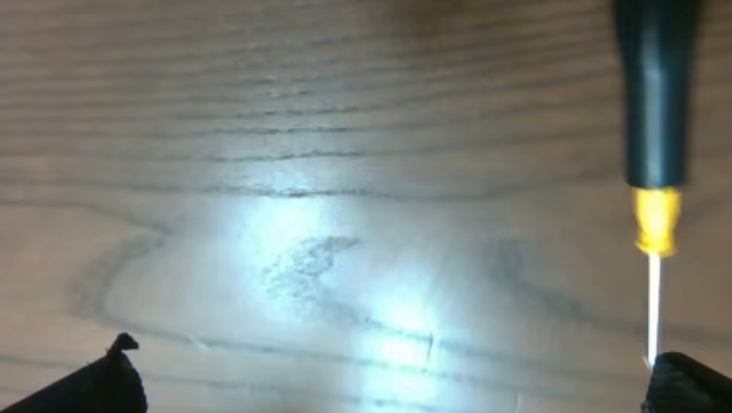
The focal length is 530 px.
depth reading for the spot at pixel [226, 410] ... 0.238 m
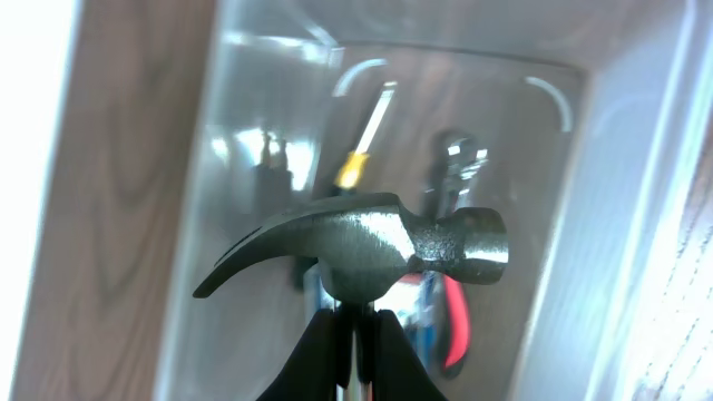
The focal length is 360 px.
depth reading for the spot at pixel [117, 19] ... 0.316 m
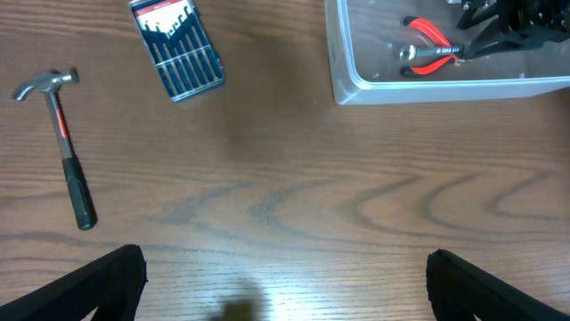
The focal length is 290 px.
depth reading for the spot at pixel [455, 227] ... 0.373 m
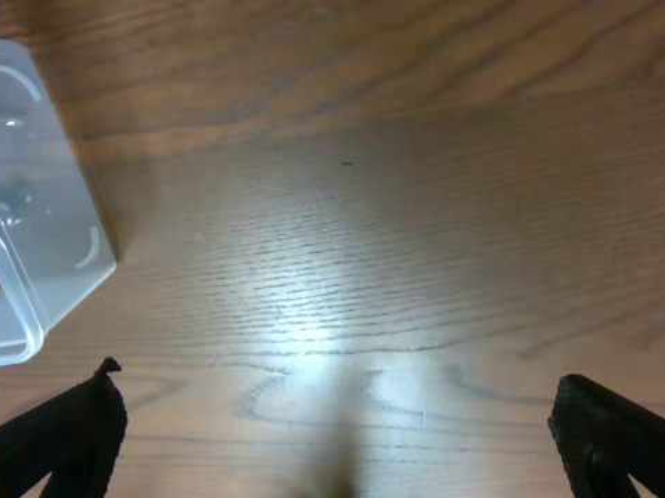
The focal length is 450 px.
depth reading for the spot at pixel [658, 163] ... 0.256 m
